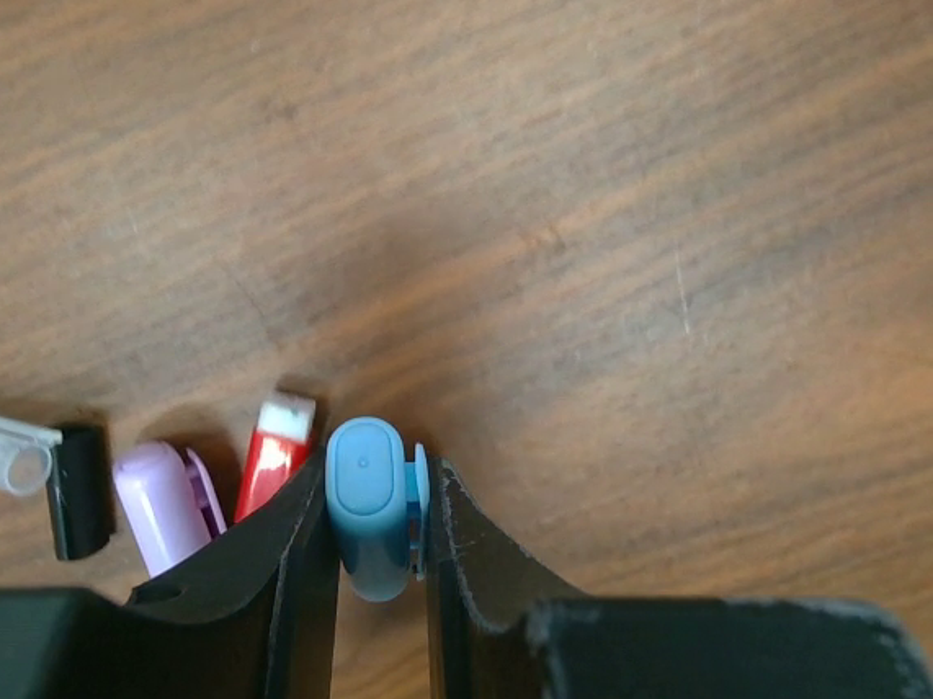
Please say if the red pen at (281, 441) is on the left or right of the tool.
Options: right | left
left
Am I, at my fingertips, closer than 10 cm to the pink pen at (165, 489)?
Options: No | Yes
Yes
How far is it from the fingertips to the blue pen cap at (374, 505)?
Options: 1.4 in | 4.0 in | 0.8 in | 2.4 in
1.4 in
